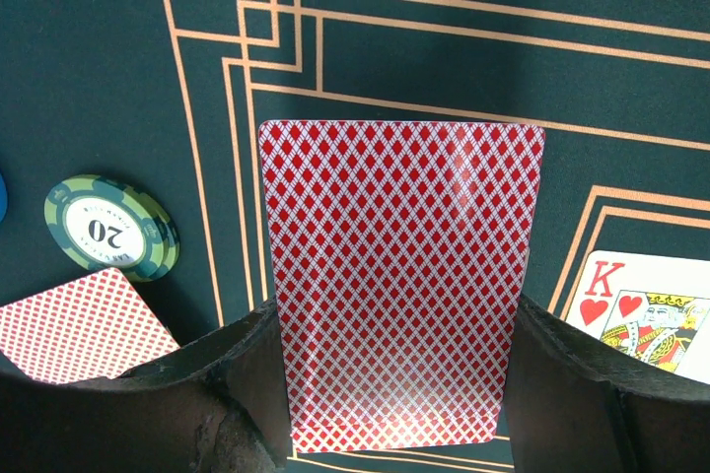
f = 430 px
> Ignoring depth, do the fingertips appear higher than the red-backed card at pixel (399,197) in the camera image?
No
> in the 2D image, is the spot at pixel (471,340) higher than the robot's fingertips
No
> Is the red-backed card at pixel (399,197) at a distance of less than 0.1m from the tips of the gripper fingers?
Yes
